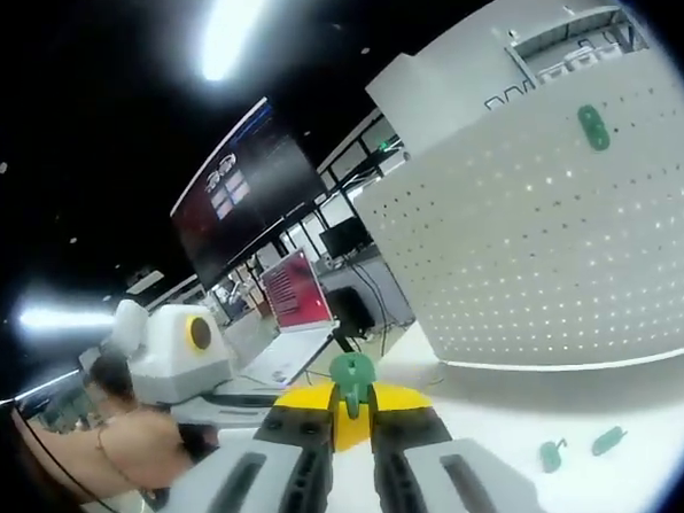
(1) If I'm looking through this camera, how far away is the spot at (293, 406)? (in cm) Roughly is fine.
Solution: 7 centimeters.
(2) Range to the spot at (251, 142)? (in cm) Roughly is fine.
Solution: 59 centimeters.
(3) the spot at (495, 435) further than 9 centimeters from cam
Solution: Yes.
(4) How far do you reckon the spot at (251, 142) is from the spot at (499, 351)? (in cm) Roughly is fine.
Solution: 74 centimeters.
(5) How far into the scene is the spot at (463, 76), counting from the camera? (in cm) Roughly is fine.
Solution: 182 centimeters.
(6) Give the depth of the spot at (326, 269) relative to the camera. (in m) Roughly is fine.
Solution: 3.40 meters.
